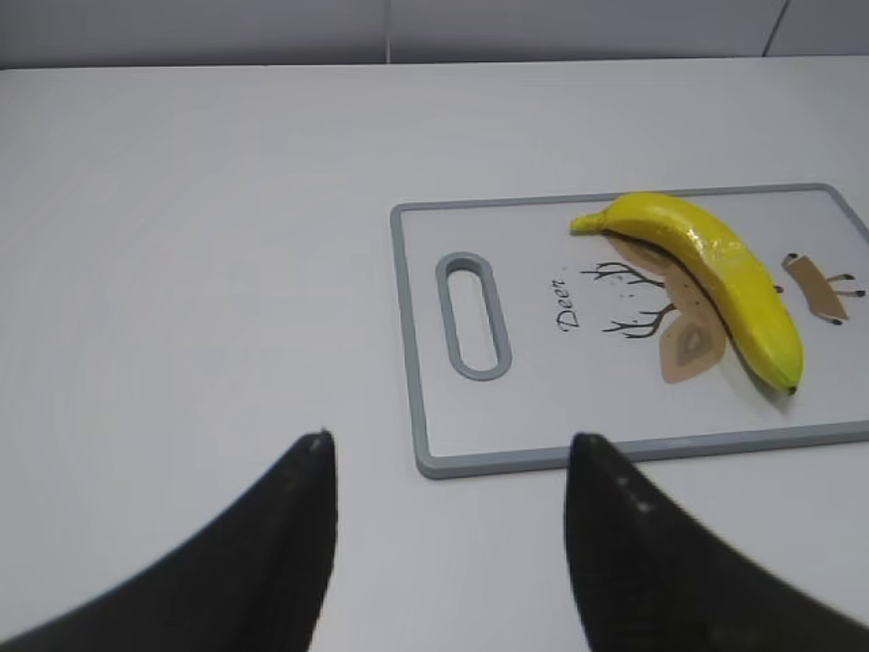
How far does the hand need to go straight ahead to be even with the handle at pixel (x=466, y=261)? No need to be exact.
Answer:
37 cm.
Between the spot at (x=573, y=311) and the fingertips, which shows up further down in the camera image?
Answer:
The fingertips.
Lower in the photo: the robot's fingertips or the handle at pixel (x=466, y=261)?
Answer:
The robot's fingertips.
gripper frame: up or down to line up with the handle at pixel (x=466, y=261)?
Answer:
Down.
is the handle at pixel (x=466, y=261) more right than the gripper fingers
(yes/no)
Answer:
Yes.
